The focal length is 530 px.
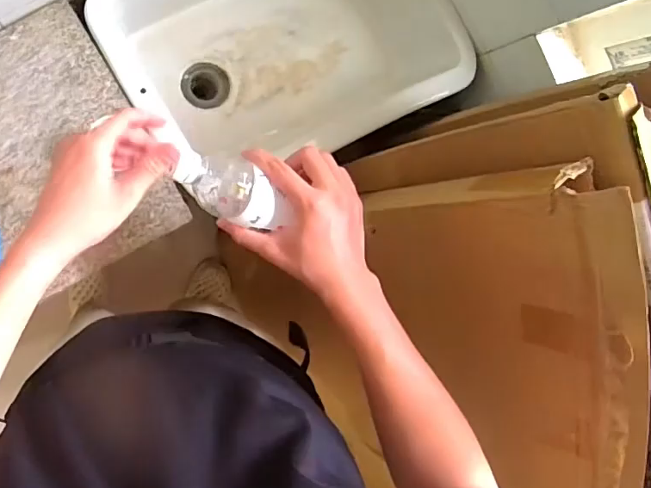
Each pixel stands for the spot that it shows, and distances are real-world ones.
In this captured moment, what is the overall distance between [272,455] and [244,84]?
0.778 m

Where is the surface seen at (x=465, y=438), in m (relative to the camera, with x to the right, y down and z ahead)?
(0.139, 0.166, 0.452)

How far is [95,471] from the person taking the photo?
26.1cm

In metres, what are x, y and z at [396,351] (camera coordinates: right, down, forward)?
(0.068, 0.095, 0.477)

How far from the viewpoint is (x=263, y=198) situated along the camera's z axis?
473 mm

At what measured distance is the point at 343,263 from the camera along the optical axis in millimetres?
481

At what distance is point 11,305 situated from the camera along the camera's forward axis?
345 mm

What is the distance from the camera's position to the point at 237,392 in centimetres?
37.1

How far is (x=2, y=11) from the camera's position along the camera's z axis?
590 mm

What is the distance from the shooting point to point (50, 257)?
14.24 inches

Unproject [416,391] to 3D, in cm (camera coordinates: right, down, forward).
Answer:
(8.7, 12.7, 46.1)

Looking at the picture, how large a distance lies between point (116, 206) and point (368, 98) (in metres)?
0.757

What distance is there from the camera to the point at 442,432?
44.6 centimetres

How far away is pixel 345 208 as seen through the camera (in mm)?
481
